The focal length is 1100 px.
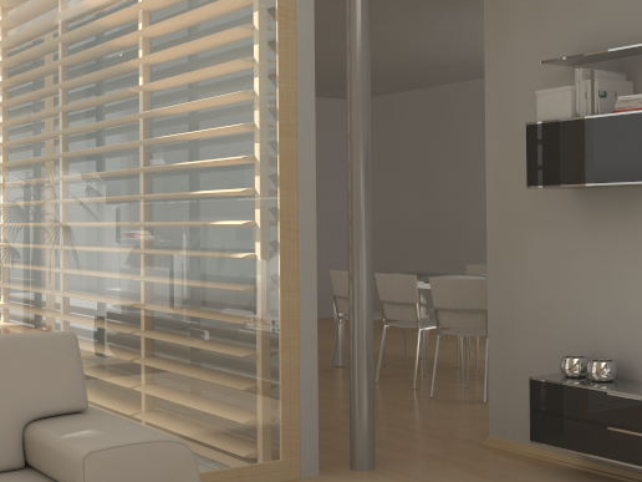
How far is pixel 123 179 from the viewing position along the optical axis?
476 centimetres

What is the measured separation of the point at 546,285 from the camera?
5.50 metres

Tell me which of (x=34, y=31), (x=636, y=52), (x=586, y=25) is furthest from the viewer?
(x=586, y=25)

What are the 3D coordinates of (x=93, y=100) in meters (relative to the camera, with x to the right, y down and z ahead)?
(-0.95, -0.59, 4.69)

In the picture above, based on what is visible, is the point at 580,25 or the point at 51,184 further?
the point at 580,25

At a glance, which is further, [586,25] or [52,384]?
[586,25]

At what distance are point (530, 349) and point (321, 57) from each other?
519 cm

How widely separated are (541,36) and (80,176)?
94.2 inches

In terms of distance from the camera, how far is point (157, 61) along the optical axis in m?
4.83

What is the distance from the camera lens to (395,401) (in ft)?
24.1

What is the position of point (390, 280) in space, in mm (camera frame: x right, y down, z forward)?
(504, 288, 8010)

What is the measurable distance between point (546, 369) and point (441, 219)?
6.91 meters

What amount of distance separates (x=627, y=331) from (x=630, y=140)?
960mm

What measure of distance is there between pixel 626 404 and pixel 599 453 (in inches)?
11.5

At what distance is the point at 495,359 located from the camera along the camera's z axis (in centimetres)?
585

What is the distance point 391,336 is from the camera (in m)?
11.3

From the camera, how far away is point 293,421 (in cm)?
521

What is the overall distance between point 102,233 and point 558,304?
224 centimetres

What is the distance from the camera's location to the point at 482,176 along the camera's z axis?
462 inches

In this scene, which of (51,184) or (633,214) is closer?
(51,184)

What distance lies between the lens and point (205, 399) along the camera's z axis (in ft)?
16.3

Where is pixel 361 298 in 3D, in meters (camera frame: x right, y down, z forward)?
(0.20, 0.28, 5.34)

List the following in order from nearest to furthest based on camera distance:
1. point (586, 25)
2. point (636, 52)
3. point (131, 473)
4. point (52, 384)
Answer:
point (131, 473) → point (52, 384) → point (636, 52) → point (586, 25)
